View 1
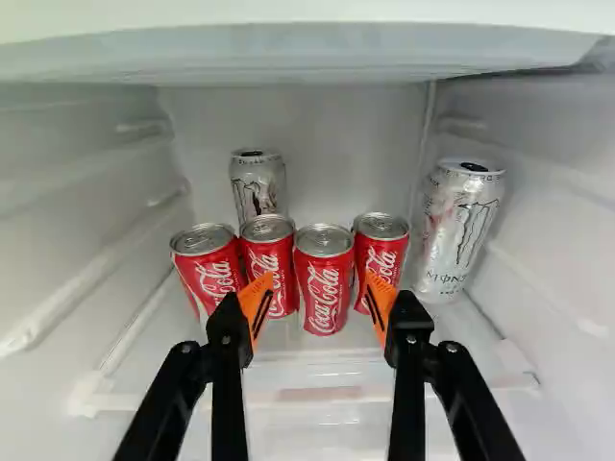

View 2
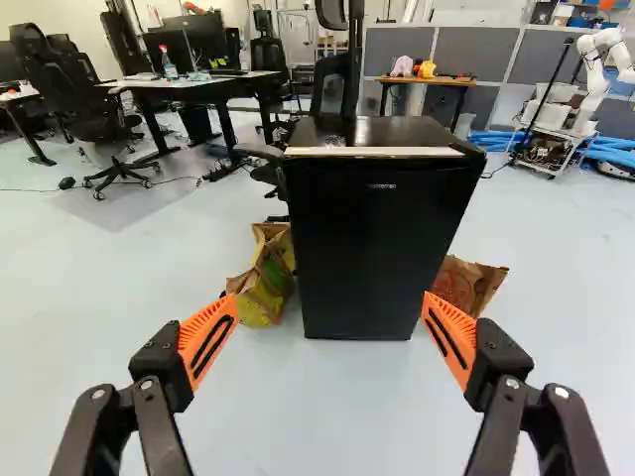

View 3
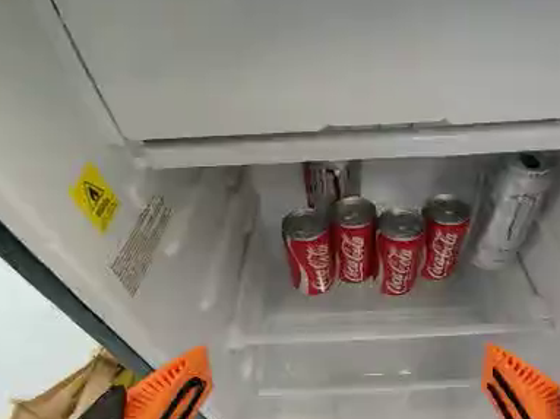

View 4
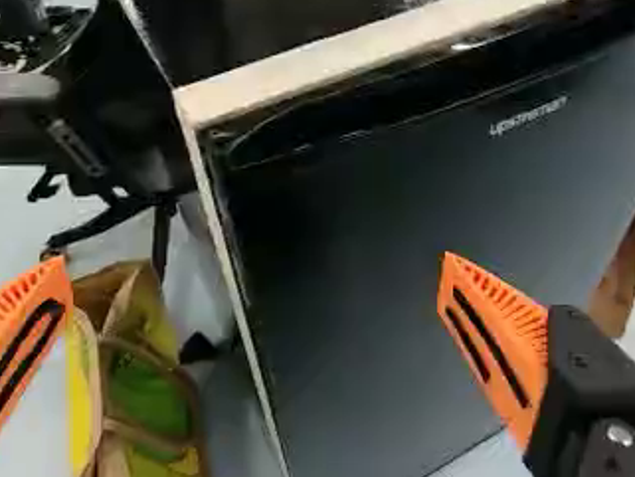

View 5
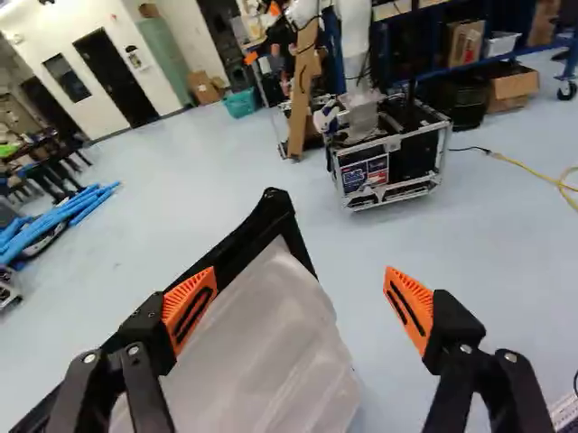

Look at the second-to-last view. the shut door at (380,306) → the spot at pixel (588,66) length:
9.6 inches
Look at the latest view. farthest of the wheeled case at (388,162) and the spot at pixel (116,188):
The spot at pixel (116,188)
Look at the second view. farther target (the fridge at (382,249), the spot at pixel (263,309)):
The spot at pixel (263,309)
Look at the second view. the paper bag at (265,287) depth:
41.0 inches
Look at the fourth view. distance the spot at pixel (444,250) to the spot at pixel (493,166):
3.3 inches
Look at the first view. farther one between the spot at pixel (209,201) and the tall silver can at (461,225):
The spot at pixel (209,201)
